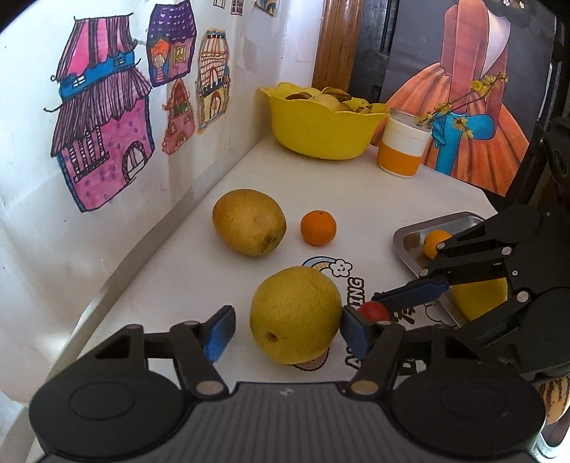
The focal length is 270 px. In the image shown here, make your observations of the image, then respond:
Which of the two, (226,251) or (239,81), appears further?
(239,81)

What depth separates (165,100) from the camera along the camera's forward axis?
0.497 ft

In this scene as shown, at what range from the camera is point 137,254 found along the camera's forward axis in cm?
17.3

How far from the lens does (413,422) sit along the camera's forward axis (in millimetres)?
41

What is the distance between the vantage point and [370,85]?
0.614m

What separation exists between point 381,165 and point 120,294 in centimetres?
42.1

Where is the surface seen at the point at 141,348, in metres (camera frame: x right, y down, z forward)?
(-0.050, 0.034, 0.076)

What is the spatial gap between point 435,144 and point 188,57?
774mm

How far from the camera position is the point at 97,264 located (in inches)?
5.08

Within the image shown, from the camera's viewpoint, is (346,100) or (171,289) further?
(346,100)

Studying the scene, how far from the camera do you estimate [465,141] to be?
651 millimetres

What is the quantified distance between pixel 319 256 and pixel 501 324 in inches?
6.46

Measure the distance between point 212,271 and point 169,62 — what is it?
16.3cm

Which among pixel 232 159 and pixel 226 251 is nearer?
pixel 226 251

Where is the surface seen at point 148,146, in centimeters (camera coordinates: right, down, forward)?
(-9.4, -6.9, 15.3)

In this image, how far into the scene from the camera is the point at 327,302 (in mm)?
136

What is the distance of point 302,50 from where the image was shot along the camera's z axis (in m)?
0.422

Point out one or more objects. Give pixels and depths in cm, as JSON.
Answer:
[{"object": "white table", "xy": [356, 185], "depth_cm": 35.7}, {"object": "yellow bowl", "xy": [321, 132], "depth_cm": 34.7}, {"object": "large yellow pear", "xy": [296, 315], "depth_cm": 12.8}, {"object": "steel tray", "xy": [410, 246], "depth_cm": 25.9}]
